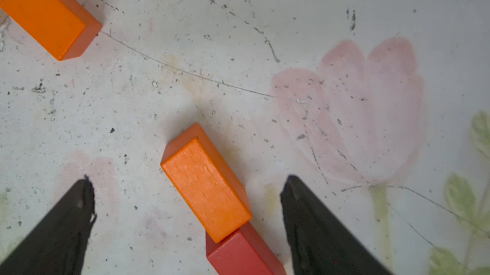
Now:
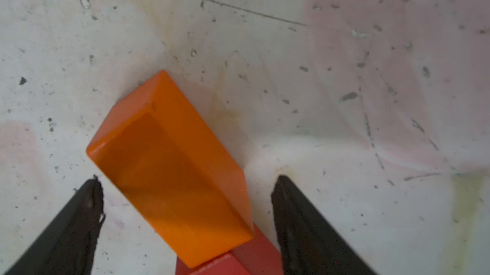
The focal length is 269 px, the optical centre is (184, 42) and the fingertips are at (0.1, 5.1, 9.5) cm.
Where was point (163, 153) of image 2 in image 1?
[202, 165]
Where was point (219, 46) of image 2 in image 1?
[227, 108]
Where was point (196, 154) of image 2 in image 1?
[218, 167]
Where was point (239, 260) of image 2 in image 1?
[245, 238]
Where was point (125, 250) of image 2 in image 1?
[166, 257]
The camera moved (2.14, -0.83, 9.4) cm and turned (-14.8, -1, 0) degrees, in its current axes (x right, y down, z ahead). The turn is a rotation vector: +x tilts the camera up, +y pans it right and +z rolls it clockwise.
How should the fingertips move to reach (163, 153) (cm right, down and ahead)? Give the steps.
Same point in image 1: (202, 165)
Lens distortion: small, but non-square pixels can throw off triangulation
Depth ≈ 8.9 cm
Right of the camera ≈ -0.7 cm
Down from the camera ≈ 3.4 cm
Offset = (right, down, depth) − fingertips = (-0.7, 3.4, 8.9) − (0.1, 5.1, 9.5) = (-0.8, -1.7, -0.6) cm
If I closed now, would that point be between the fingertips? maybe
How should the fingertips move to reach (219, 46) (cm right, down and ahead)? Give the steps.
Same point in image 1: (227, 108)
Lens distortion: small
With the camera's turn undone = (227, 108) rotated by (14.8, 1, 0) degrees = (231, 37)
Shift in x = 231 − 219 = 12 px
Pixels from centre = 231 − 184 = 47 px
Depth = (focal length × move right − pixels from centre × move ahead) / shift = (269 × 2.14 − 47 × 9.4) / 12 = (575.66 − 441.8) / 12 = 133.86 / 12 = 11.2 cm
Right of the camera = (x − centre x) × depth / focal length = (219 − 184) × 11.2 / 269 = 1.5 cm
Down from the camera = (y − centre y) × depth / focal length = (46 − 42) × 11.2 / 269 = 0.2 cm
Offset = (right, down, depth) − fingertips = (1.5, 0.2, 11.2) − (0.1, 5.1, 9.5) = (1.4, -4.9, 1.7) cm
If I closed now, would that point be between the fingertips? no
